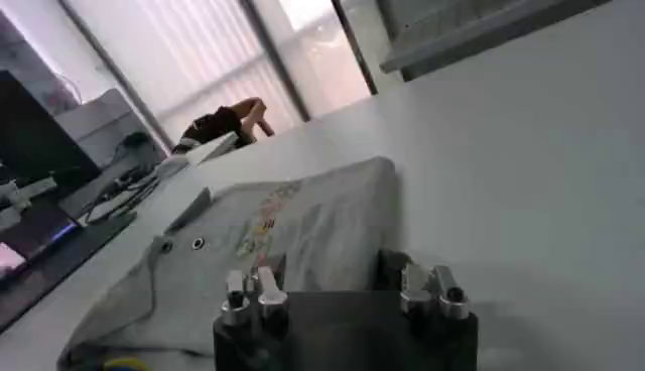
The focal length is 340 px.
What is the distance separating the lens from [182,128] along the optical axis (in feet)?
8.038

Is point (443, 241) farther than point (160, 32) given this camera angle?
No

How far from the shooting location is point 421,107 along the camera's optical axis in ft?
1.377

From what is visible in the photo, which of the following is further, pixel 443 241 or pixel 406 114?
pixel 406 114

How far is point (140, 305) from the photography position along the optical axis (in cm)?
31.1

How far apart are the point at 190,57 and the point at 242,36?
0.433 metres

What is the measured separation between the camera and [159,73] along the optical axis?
87.84 inches

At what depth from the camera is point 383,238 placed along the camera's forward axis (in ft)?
0.808

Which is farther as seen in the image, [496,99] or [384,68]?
[384,68]

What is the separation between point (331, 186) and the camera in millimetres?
331

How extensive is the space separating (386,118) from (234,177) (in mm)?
277

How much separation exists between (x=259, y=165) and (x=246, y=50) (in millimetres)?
1585

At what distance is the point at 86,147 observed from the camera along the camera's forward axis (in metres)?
2.226

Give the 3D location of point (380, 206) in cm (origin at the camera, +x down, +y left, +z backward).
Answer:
(1.1, -4.4, -27.0)

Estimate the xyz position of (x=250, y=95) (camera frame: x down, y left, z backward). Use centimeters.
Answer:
(-59.9, 47.2, -206.9)

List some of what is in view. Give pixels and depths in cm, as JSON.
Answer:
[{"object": "shirt", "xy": [293, 237], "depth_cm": 28.3}]

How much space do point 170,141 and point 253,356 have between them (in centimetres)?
277.8

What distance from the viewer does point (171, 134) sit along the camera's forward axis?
2.538m
